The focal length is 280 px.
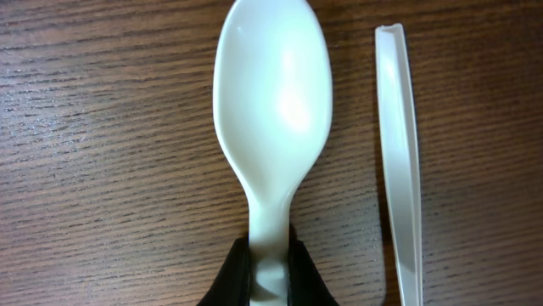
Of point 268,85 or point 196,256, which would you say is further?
point 196,256

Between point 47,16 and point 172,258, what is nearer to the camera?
point 47,16

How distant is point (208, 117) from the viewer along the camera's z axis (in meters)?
0.09

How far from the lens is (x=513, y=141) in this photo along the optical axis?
9.0 centimetres

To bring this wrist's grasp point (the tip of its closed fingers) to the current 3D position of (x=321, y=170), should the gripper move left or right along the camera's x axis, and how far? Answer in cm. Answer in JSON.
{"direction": "right", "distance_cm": 1.7}

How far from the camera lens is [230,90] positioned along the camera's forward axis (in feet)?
0.25

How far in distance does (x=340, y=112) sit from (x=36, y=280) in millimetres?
122

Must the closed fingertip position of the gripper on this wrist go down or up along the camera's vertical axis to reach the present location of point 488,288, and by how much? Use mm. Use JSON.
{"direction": "down", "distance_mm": 17}

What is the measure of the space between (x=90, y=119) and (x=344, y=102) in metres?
0.08

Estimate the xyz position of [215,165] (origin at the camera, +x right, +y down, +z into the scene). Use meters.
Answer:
(-0.017, 0.004, 0.089)

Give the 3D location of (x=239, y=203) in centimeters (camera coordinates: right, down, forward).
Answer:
(-1.0, 1.7, 9.3)

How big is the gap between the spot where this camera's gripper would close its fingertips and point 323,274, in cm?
2.3

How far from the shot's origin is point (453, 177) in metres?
0.09

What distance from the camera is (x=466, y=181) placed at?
93 millimetres

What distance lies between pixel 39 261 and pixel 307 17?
12.1 centimetres

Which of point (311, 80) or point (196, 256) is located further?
point (196, 256)

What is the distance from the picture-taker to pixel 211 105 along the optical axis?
0.09 m

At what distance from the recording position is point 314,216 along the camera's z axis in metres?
0.10

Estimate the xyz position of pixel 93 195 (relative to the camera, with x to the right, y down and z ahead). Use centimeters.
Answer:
(-5.8, 1.5, 9.1)

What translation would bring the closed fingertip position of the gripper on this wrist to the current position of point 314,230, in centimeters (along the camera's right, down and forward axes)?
(1.6, -0.7, 0.1)

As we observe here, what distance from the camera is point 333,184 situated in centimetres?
9.2

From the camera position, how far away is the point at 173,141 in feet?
0.28

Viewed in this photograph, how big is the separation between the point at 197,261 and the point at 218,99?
0.193 ft

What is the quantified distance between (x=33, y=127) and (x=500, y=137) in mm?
149
